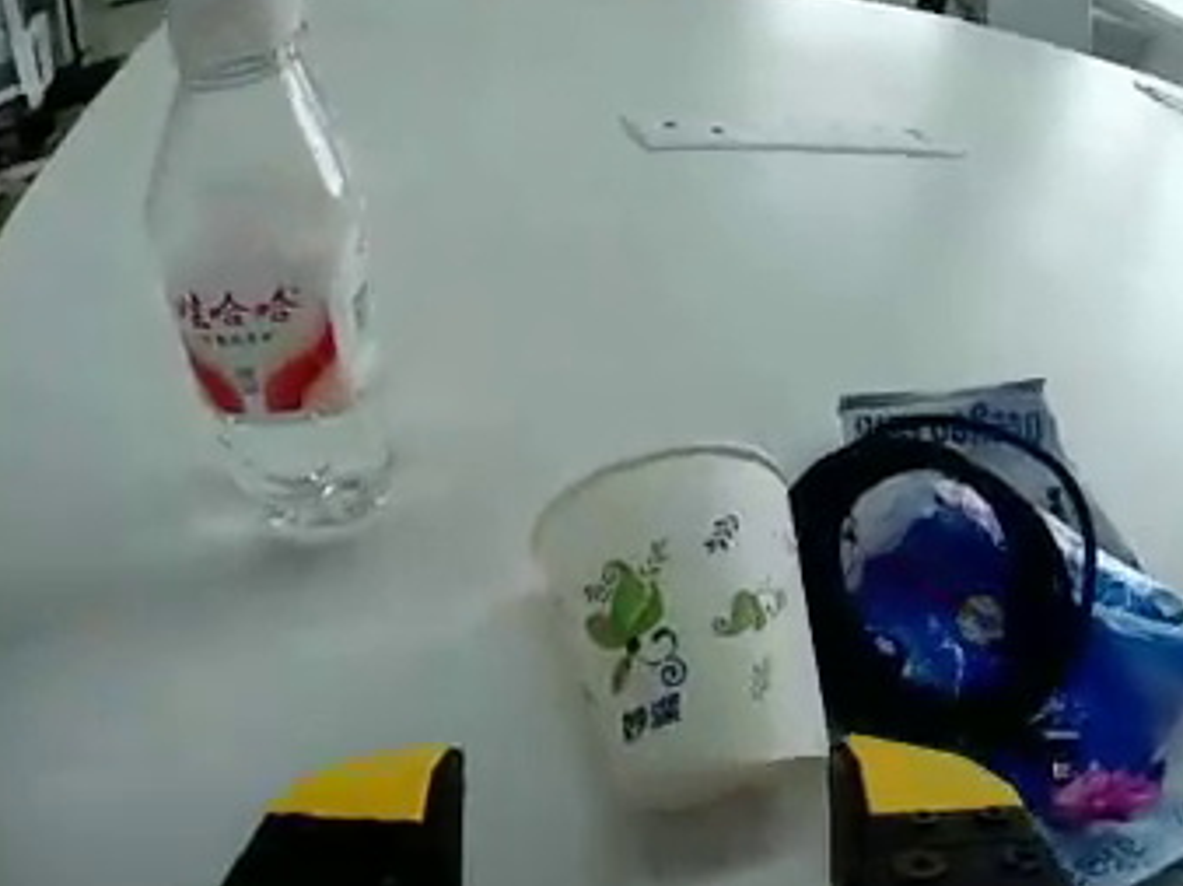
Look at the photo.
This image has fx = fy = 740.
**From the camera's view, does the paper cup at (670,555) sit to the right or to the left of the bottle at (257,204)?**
right

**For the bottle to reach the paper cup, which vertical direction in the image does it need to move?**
down

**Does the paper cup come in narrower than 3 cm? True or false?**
False.

